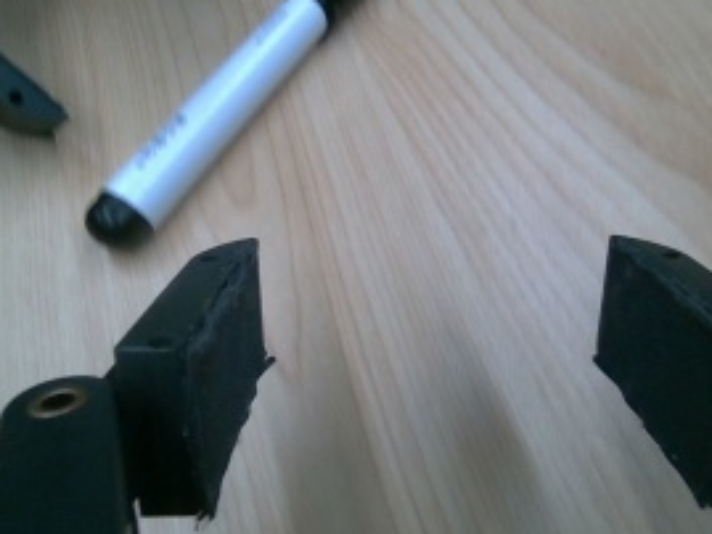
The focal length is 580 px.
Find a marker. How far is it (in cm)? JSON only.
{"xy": [231, 83], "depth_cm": 14.8}
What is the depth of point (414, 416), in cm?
12.3
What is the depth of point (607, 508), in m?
0.116
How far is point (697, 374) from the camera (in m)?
0.073
